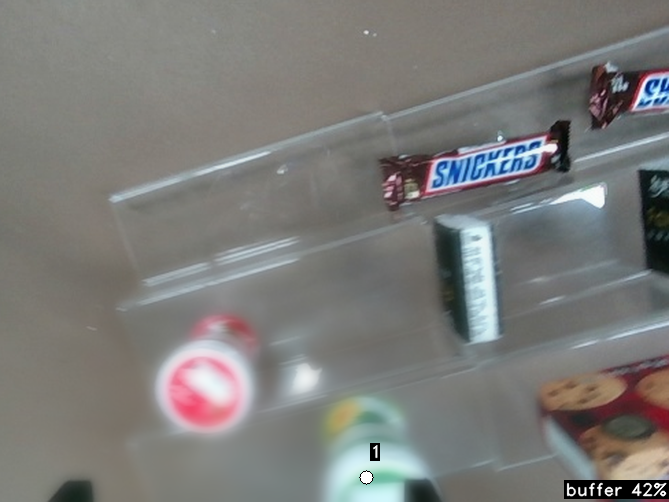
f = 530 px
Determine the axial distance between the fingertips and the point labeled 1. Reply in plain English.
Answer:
Moving straight along its axis, the tool tip reaches the level of the point labeled 1 after 9.3 cm.
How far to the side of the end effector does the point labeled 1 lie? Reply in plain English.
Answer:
For the fingers to line up with the point labeled 1, the hand should shift 4.9 cm right.
